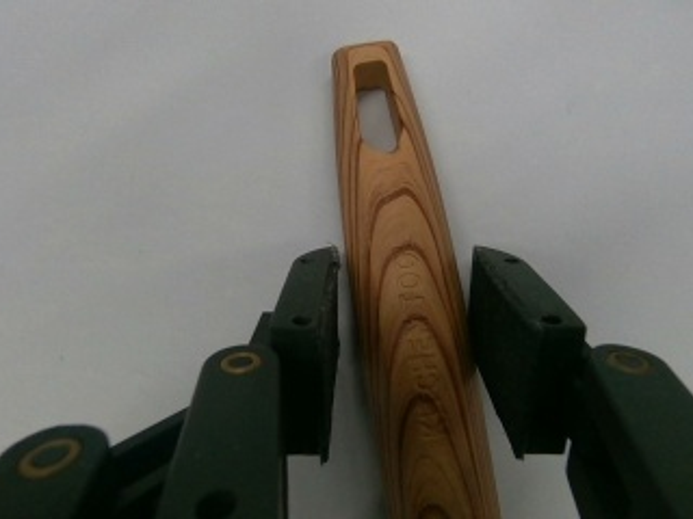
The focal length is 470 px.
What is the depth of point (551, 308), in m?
0.072
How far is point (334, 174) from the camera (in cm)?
11.2
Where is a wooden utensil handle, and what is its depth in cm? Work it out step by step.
Location: (421, 373)
Edges: (353, 293), (458, 275)
Apparent size = √((458 − 353)² + (293 − 275)²) = 107 px
Real size ≈ 2.0 cm
Distance from the camera = focal length × real size ÷ apparent size = 470 × 2.0 ÷ 107 = 8.8 cm
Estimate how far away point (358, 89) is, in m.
0.114
